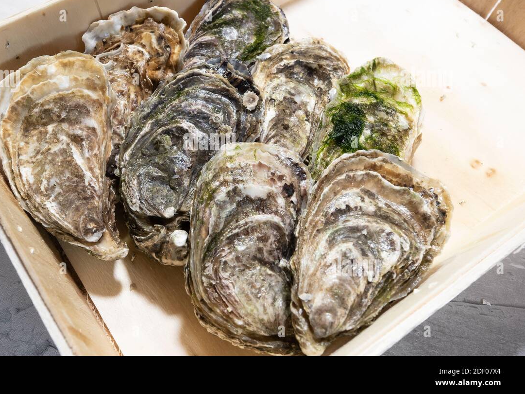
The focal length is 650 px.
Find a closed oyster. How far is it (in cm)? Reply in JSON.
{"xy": [246, 245], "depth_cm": 29.5}
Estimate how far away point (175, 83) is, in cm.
33.8
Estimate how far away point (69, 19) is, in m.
0.375
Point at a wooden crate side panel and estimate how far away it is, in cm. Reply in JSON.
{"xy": [22, 236], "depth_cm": 30.6}
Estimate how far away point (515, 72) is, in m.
0.445
